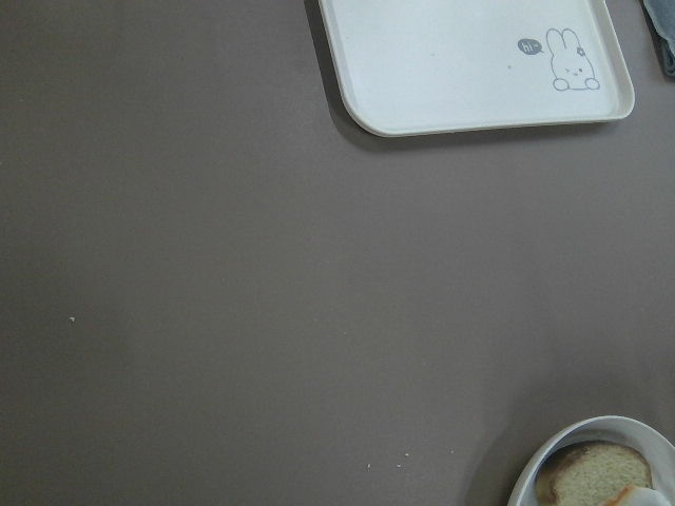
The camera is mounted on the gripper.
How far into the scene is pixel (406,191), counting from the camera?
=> It's 36.3 centimetres away.
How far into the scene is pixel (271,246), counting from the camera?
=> It's 31.8 centimetres away.
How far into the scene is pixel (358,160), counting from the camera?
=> It's 35.3 centimetres away.
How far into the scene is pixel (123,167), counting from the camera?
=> It's 29.5 centimetres away.
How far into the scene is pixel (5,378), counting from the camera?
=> It's 25.3 centimetres away.
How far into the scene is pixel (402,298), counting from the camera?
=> It's 34.4 centimetres away.
